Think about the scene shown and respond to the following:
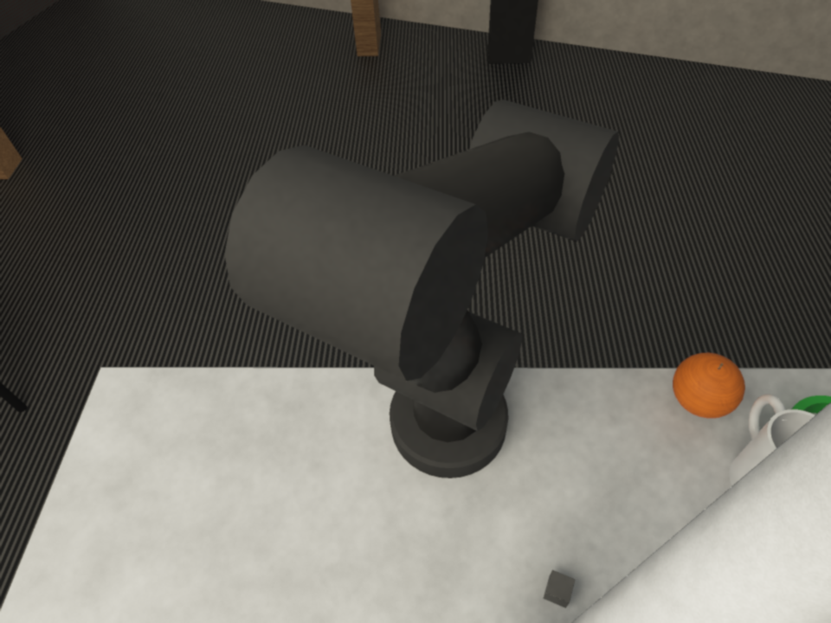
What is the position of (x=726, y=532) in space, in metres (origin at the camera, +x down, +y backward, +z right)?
(0.061, -0.167, 0.086)

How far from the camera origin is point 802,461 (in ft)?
0.46

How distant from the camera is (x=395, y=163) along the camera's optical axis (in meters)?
2.48

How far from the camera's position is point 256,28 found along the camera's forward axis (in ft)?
10.61

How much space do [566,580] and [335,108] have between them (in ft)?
8.29

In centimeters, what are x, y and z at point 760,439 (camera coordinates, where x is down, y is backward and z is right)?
(12.4, -58.7, 33.6)

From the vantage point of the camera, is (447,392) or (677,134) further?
(677,134)

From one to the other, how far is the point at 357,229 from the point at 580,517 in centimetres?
46.6

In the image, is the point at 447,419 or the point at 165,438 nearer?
the point at 447,419

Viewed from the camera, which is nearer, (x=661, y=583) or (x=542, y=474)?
(x=661, y=583)

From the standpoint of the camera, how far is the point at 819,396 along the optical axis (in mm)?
677

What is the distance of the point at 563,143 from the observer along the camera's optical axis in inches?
20.07

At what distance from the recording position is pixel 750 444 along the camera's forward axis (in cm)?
61.4

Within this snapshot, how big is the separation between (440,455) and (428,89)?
247.4 cm

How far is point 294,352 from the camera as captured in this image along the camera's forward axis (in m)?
1.92

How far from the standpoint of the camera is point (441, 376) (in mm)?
486

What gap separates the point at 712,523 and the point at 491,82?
289.5cm

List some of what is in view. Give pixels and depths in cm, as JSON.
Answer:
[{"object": "block", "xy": [559, 588], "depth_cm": 56.7}]
